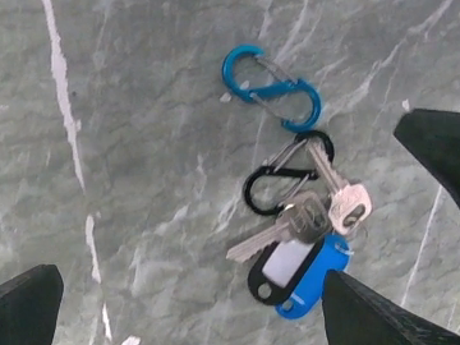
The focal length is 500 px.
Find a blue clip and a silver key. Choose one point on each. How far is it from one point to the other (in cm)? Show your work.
Blue clip: at (286, 86), depth ≈ 22.8 cm
Silver key: at (349, 208), depth ≈ 24.8 cm
Gap across the image ≈ 6.5 cm
Depth gap = 24.8 - 22.8 = 2.0 cm
Straight-line distance = √(gap across the image² + depth gap²) = √(6.5² + 2.0²) = 6.8 cm
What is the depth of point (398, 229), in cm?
26.0
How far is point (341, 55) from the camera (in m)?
0.24
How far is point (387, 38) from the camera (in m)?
0.24
